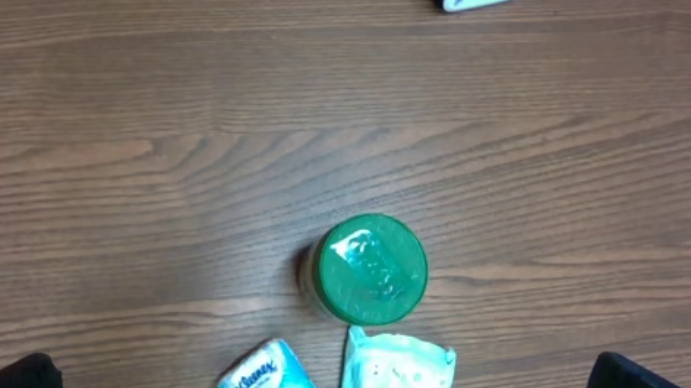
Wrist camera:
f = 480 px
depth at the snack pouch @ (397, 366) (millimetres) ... 325
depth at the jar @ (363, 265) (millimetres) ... 270
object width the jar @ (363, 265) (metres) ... 0.068
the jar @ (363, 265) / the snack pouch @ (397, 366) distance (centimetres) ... 9.7
